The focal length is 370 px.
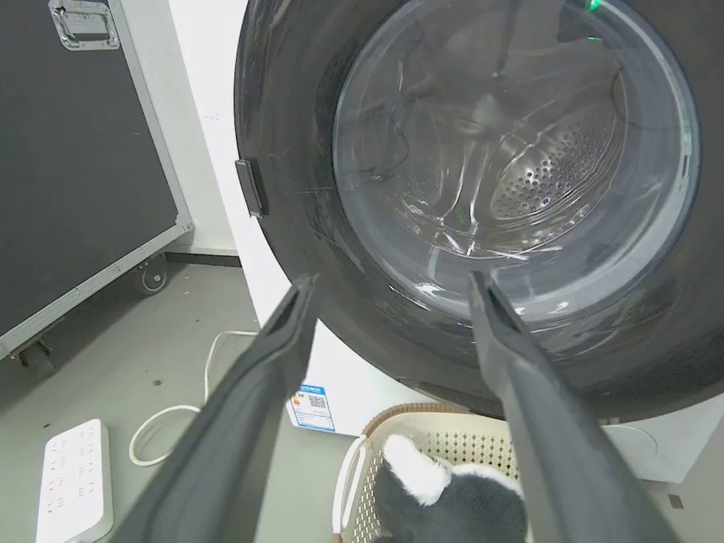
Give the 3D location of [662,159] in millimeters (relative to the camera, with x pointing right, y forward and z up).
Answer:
(259, 283, 97)

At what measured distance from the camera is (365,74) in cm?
34.1

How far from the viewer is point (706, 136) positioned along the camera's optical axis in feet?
0.806

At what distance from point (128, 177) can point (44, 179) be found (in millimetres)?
208

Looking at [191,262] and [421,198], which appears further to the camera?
[191,262]

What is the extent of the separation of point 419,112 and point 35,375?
109.8cm

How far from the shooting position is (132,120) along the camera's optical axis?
995 millimetres

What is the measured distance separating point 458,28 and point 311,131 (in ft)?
0.541

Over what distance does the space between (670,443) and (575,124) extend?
0.427m

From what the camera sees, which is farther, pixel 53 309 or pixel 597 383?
pixel 53 309

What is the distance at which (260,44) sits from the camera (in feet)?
1.044

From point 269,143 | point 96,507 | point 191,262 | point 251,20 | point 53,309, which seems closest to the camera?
point 251,20

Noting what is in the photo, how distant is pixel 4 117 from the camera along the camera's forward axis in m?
0.732

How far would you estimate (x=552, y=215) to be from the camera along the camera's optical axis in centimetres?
36.9

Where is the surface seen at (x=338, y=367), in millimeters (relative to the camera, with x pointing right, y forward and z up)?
(-34, 535, -138)

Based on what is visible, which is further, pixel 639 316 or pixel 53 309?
pixel 53 309

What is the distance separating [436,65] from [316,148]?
0.463 feet

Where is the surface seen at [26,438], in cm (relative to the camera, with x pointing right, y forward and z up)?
(-65.9, 76.8, -32.9)

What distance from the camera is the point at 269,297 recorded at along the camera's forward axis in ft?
1.657

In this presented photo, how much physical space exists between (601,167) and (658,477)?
1.498 feet

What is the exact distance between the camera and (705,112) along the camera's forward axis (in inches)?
9.47

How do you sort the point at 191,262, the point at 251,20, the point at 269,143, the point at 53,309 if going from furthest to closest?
the point at 191,262, the point at 53,309, the point at 269,143, the point at 251,20

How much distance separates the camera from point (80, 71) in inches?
33.54
